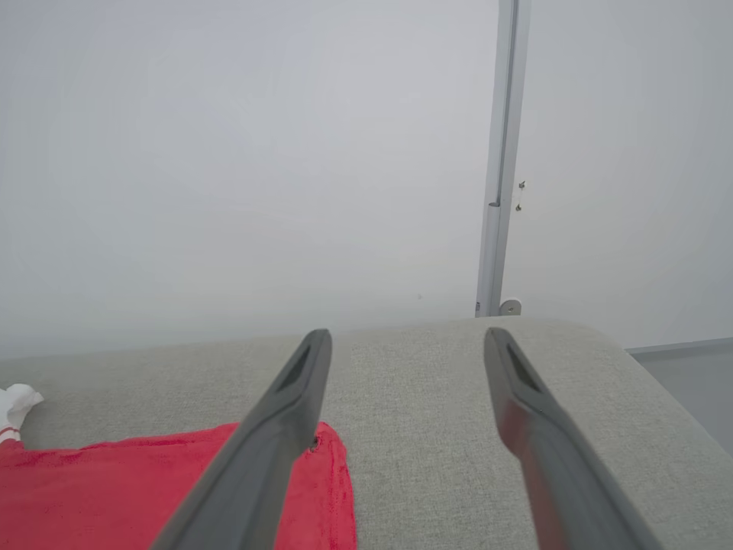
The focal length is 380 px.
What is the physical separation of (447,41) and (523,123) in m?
0.170

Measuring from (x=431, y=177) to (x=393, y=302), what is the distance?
0.219 metres

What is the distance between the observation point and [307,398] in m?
0.087

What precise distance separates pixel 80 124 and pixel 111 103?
0.156ft

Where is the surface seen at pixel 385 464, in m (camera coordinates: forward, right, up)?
(0.290, 0.015, -0.146)

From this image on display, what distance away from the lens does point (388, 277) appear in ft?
2.042

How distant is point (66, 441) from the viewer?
0.336 m

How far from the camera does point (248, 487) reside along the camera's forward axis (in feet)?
0.224

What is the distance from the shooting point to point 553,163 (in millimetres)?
579

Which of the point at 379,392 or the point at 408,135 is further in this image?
the point at 408,135

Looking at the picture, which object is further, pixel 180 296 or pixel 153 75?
pixel 180 296

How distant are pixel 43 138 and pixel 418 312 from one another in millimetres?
571

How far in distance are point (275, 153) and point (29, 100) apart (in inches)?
11.26

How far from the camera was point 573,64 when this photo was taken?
0.514m

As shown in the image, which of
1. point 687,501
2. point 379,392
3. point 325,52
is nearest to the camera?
point 687,501

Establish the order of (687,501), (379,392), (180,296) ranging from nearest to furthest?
(687,501), (379,392), (180,296)

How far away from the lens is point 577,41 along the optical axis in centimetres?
50.0

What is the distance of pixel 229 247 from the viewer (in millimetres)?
578

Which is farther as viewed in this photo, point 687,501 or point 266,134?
point 266,134

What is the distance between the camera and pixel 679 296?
0.720m

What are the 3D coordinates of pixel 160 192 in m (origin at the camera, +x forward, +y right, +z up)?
(0.527, -0.277, 0.112)

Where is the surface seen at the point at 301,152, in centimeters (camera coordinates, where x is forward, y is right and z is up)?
(51.9, -8.8, 16.6)

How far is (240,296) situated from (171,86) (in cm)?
30.2
